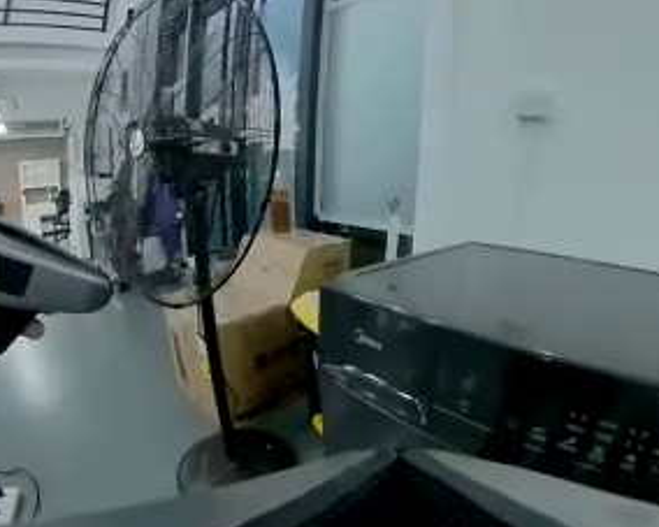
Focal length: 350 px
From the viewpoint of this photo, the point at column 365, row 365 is 16.3 in away.
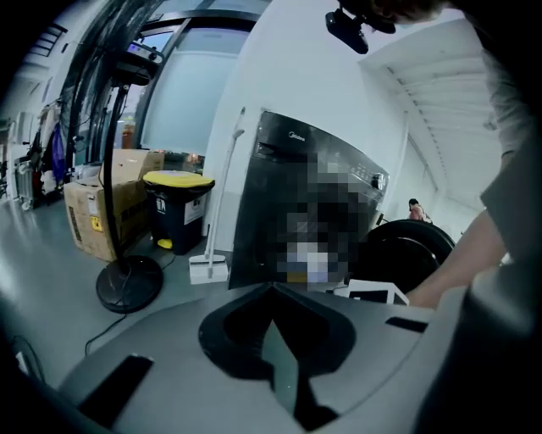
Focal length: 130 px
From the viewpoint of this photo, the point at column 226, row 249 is 40.5 in away.
